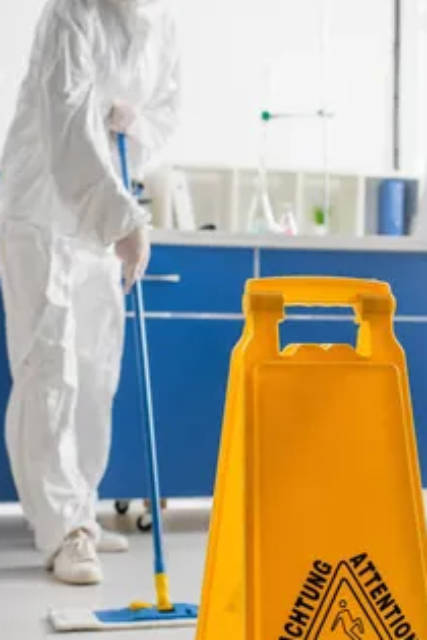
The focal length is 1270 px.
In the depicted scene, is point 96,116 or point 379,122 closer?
point 96,116

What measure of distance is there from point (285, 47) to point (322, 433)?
5.79 meters

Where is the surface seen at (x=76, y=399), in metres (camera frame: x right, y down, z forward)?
(-0.32, 0.18, 2.96)

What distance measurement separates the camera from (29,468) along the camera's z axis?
2.86 m

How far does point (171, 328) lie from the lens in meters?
3.44

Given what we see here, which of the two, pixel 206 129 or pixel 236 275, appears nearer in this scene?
pixel 236 275

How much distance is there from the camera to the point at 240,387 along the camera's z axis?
1.39 m

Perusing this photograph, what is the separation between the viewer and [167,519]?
367cm

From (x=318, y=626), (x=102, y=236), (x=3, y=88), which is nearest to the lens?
(x=318, y=626)

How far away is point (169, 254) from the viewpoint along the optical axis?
3.43m

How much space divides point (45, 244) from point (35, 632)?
97cm

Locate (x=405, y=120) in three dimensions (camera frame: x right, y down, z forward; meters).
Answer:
(1.07, -1.11, 7.09)

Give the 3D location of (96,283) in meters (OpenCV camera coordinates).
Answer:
(-0.28, -0.09, 3.03)

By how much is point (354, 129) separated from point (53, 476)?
4.54 metres

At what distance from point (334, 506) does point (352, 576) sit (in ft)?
0.25

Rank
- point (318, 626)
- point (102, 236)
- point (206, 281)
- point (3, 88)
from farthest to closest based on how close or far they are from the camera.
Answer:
1. point (3, 88)
2. point (206, 281)
3. point (102, 236)
4. point (318, 626)

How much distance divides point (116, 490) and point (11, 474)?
0.28 metres

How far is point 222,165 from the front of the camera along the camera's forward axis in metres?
6.47

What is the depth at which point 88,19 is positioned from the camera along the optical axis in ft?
9.12

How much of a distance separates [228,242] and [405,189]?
3435 mm

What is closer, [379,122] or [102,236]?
[102,236]

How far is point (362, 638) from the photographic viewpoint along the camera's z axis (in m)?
1.33

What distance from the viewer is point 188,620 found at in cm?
223
